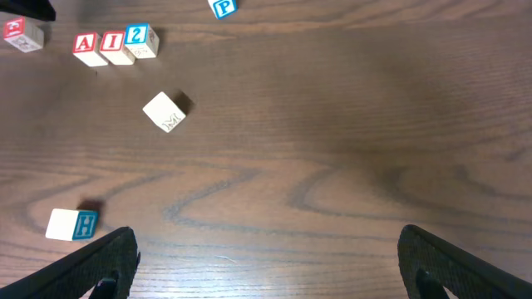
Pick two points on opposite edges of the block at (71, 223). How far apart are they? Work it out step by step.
Real size ≈ 3.1 cm
Opposite edges: (70, 240), (72, 210)
Size in the image = √((72 − 70)² + (240 − 210)²) = 30 px
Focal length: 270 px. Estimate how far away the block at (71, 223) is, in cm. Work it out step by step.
Depth = focal length × real size / size in the image = 270 × 3.1 / 30 = 27.9 cm
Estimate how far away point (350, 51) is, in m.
0.332
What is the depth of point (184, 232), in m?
0.295
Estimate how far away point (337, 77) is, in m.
0.324
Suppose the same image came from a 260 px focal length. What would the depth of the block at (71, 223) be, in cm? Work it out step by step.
Depth = focal length × real size / size in the image = 260 × 3.1 / 30 = 26.9 cm
